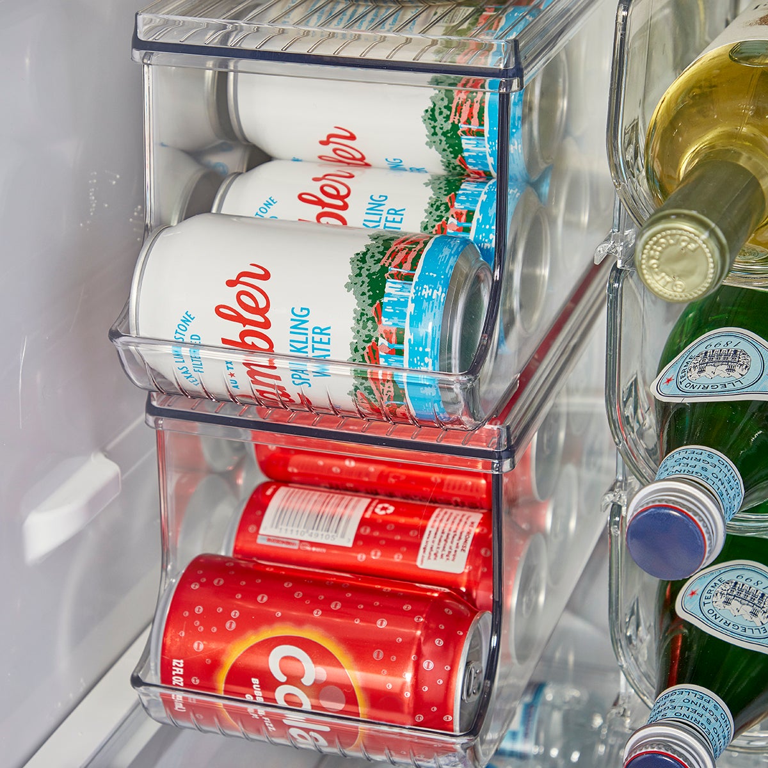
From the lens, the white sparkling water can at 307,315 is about 56 cm away.
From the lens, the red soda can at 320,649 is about 59 cm away.
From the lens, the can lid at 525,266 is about 59 cm away.
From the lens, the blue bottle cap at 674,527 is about 48 cm away.
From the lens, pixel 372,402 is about 56 cm away.
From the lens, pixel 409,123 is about 59 cm away.
